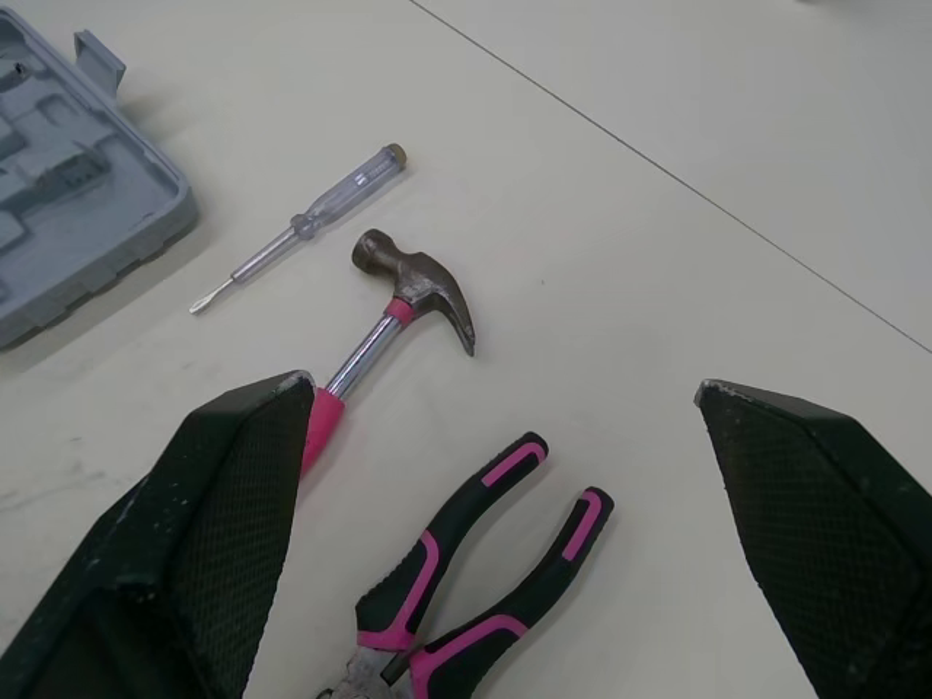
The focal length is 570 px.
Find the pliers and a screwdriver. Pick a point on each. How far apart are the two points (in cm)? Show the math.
Pliers: at (447, 669), depth ≈ 18.9 cm
Screwdriver: at (386, 163), depth ≈ 29.2 cm
Difference in the image plane ≈ 20.5 cm
Depth difference = 29.2 - 18.9 = 10.3 cm
Distance = sqrt(difference in the image plane^2 + depth difference^2) = sqrt(20.5^2 + 10.3^2) = 22.9 cm
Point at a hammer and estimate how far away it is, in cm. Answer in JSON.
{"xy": [425, 287], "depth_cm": 25.2}
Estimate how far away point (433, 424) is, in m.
0.24
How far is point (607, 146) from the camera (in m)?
0.32
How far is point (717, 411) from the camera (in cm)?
9.7
